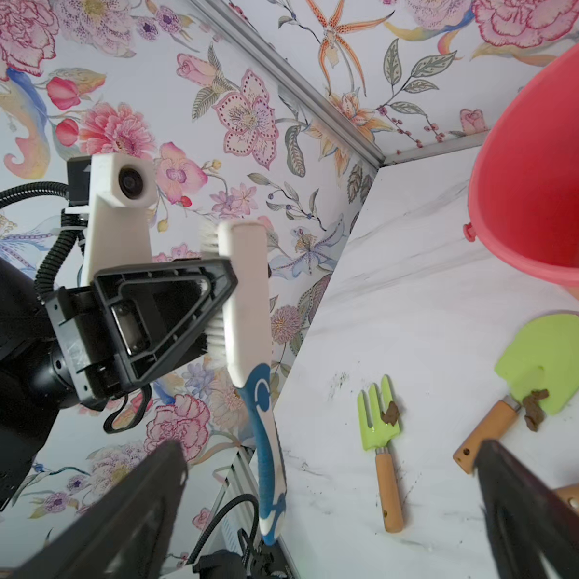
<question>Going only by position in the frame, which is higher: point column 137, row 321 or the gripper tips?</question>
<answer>point column 137, row 321</answer>
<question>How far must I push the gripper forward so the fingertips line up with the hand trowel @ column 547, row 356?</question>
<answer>about 8.4 in</answer>
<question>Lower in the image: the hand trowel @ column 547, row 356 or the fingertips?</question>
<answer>the fingertips</answer>
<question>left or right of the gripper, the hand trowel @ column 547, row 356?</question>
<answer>right</answer>
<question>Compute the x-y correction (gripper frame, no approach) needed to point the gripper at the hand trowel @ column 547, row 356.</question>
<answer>9.2 in right, 5.4 in down</answer>
